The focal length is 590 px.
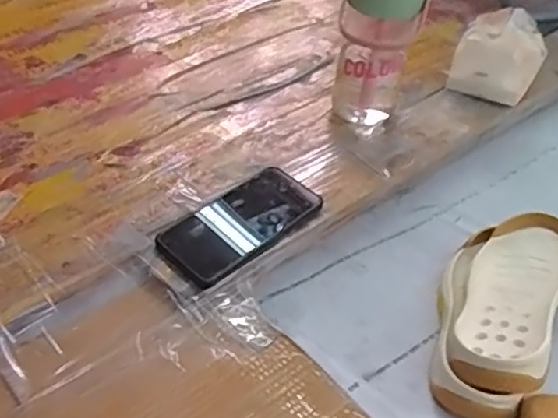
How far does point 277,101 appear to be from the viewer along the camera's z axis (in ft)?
2.610

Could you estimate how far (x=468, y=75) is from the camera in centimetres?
78.8

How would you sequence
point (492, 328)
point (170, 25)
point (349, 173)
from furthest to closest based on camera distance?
point (170, 25), point (349, 173), point (492, 328)

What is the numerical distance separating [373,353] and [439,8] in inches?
29.01

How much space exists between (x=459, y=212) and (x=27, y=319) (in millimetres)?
501

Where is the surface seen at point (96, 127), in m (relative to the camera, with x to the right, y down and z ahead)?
(-0.228, -0.102, 0.723)

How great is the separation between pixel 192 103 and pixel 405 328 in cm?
40.0

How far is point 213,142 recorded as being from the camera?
0.716 metres

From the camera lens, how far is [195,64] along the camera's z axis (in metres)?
0.855

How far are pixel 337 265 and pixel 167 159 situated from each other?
232mm

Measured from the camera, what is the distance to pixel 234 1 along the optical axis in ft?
3.380

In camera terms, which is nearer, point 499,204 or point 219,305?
point 219,305

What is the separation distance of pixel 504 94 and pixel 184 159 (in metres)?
0.415

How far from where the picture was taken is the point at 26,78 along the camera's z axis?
799 mm

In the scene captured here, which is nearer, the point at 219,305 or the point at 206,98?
the point at 219,305

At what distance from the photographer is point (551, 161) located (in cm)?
81.4

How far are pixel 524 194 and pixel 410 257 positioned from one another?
198 millimetres

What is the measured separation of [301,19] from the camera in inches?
39.04

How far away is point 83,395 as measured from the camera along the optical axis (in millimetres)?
457

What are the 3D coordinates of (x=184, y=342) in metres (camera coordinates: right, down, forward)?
(-0.082, 0.116, 0.498)

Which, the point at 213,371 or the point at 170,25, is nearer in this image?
the point at 213,371

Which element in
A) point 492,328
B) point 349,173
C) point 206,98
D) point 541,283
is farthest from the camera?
point 206,98

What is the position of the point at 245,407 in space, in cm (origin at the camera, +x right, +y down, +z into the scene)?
(-2.6, 15.8, 46.0)
